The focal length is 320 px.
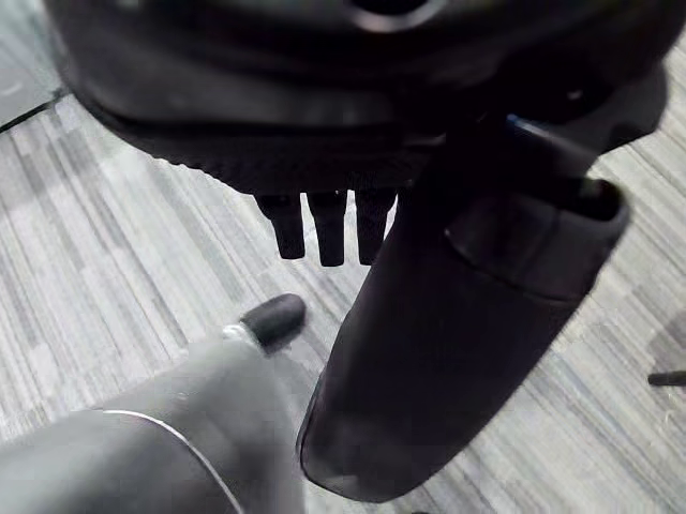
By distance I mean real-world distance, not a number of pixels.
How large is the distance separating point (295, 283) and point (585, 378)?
575 millimetres

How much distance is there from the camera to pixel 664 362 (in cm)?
63.0

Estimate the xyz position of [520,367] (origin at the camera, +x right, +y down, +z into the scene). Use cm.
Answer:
(3.5, 2.1, 7.0)

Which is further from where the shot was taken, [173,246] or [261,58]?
[173,246]

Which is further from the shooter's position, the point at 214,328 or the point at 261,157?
the point at 214,328

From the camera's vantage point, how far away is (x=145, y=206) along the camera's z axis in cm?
62.7

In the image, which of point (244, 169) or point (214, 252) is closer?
point (244, 169)

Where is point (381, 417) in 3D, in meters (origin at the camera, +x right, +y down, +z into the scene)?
(0.006, 0.039, 0.086)

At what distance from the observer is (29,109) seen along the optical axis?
655 mm

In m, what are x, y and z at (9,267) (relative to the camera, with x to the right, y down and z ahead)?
(-0.646, -0.008, 0.583)

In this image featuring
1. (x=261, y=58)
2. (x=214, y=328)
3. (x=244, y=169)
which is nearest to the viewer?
(x=261, y=58)

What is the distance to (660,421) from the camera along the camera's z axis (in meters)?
0.599

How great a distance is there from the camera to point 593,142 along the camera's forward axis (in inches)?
2.31

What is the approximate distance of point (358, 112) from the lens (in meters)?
0.056

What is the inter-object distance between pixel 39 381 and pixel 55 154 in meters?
0.437

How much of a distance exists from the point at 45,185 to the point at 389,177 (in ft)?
2.754

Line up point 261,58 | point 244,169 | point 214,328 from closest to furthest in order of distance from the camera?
point 261,58 → point 244,169 → point 214,328

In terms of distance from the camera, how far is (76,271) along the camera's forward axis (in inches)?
23.29

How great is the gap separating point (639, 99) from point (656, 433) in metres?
0.800

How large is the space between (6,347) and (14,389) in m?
0.075

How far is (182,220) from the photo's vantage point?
627mm

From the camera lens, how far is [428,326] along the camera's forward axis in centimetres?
6.4

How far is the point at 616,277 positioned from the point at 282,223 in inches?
30.44
